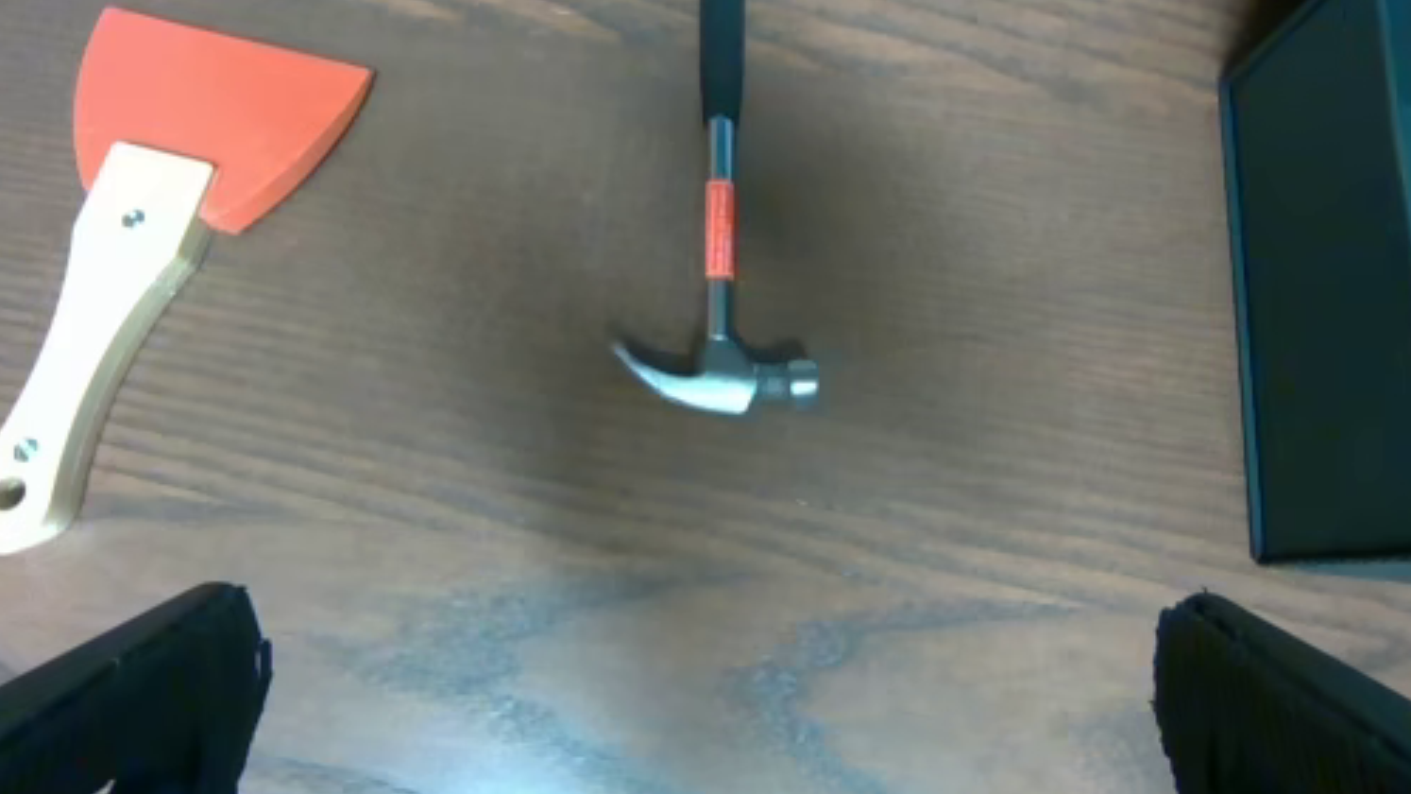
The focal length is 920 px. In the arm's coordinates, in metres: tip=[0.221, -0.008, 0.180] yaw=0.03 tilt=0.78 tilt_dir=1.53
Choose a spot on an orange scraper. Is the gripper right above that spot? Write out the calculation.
Orange scraper: at (211, 112)
Going straight down, the gripper lands at: (663, 631)
Gap right in the picture ≈ -0.157 m
Gap up in the picture ≈ 0.164 m
Picture right, in the arm's axes = (cos(yaw), sin(yaw)) = (cos(0.03), sin(0.03)) = (1.000, 0.030)
Picture up, in the arm's axes = (-sin(yaw), cos(yaw)) = (-0.030, 1.000)
Move = gap right × picture right + gap up × picture up = -0.157 × (1.000, 0.030) + 0.164 × (-0.030, 1.000) = (-0.162, 0.159) m
New position = tip + move = (0.221, -0.008) + (-0.162, 0.159) = (0.059, 0.151) m
Length of the move = √((-0.162)² + 0.159²) = 0.227 m
Lined up (within 0.02 m)? 0.227 ≥ 0.02, so no
